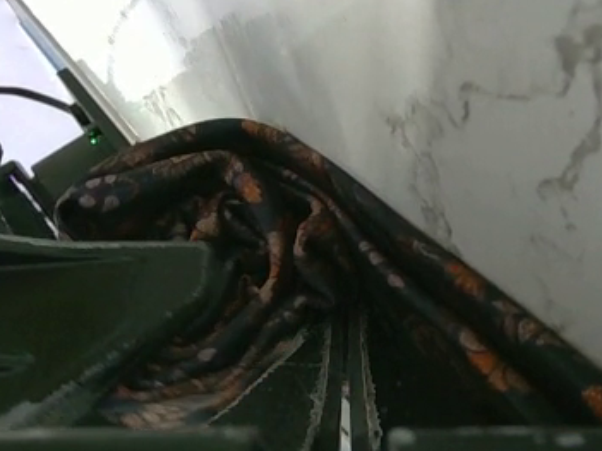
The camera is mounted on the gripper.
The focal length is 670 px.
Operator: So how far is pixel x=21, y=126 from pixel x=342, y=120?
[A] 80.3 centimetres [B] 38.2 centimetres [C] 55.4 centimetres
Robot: A
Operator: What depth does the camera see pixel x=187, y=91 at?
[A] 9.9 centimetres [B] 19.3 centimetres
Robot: B
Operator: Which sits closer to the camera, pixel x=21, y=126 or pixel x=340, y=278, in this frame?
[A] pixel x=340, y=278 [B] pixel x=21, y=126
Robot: A
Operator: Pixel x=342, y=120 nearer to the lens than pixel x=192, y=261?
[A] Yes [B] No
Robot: A
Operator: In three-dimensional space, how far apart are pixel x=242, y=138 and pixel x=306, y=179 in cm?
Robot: 1.9 centimetres
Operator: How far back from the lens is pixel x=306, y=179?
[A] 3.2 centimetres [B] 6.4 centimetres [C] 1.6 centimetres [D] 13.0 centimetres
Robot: D
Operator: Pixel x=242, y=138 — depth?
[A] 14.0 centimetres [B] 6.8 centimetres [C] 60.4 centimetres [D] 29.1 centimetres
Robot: A
